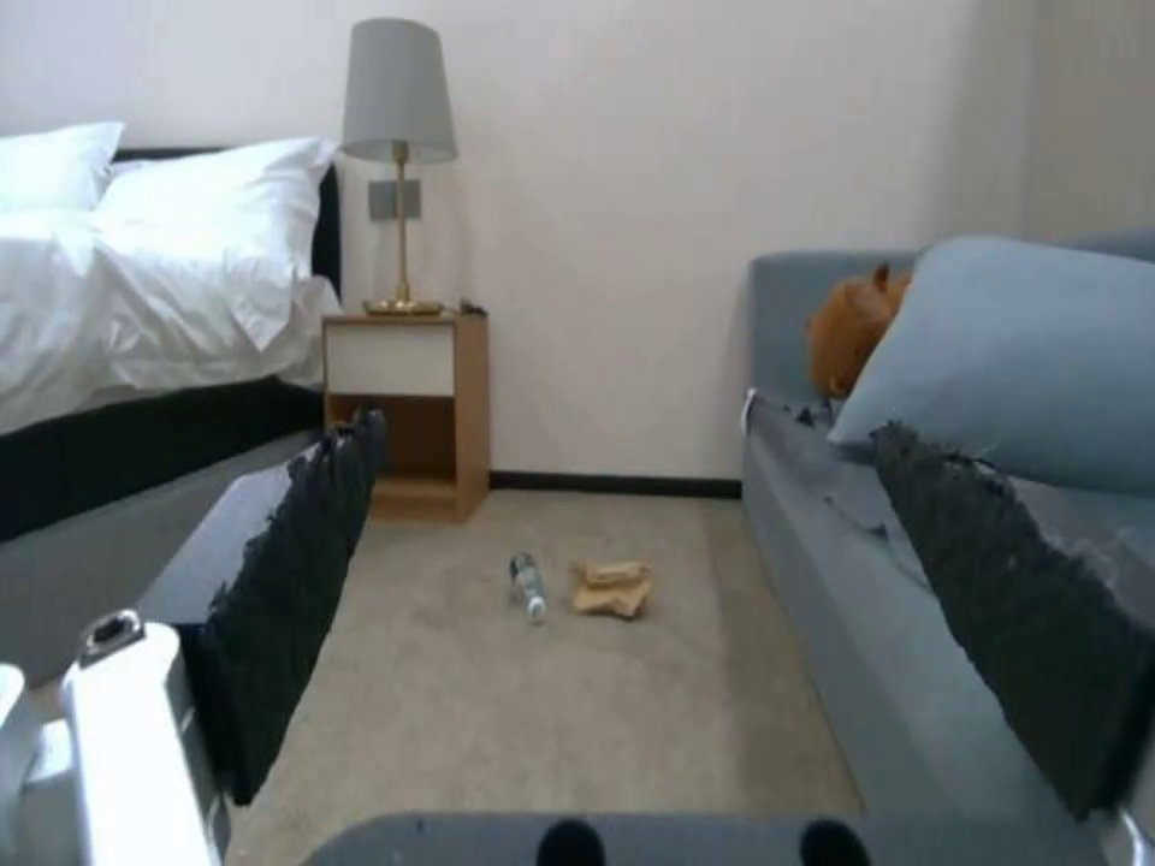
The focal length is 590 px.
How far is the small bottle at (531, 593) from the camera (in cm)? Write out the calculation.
Physical size ~ 13.6 cm
Opposite edges: (518, 554), (540, 620)
Size in the image = sqrt((540 - 518)**2 + (620 - 554)**2) = 70 px
Distance = focal length * physical size / size in the image = 590 * 13.6 / 70 = 114.6 cm
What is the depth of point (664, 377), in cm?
185.7
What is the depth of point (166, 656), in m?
0.061
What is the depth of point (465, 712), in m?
0.894
